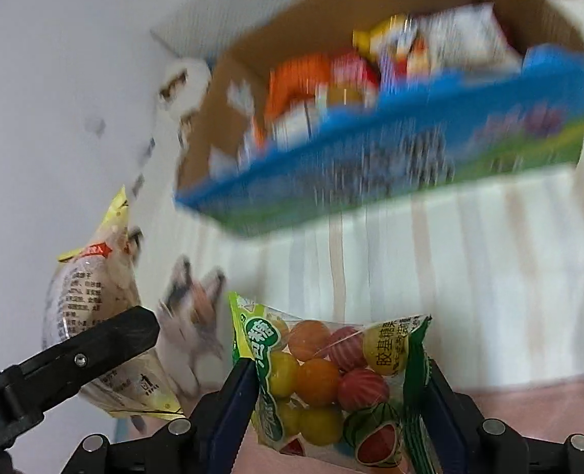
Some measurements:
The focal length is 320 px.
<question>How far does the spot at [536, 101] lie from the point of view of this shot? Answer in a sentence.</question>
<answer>It's 14 cm away.</answer>
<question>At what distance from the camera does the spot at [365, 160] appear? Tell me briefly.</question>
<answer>22 cm.</answer>
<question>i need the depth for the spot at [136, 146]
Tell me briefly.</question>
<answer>Depth: 138 cm.</answer>
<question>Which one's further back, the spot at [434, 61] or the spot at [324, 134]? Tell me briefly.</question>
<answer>the spot at [434, 61]</answer>
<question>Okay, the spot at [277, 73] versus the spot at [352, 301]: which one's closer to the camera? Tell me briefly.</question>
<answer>The spot at [352, 301].</answer>
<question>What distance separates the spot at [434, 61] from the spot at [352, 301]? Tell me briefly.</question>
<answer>Straight line: 25 cm.</answer>
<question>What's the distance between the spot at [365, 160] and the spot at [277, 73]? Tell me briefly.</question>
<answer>Best guess: 28 cm.</answer>
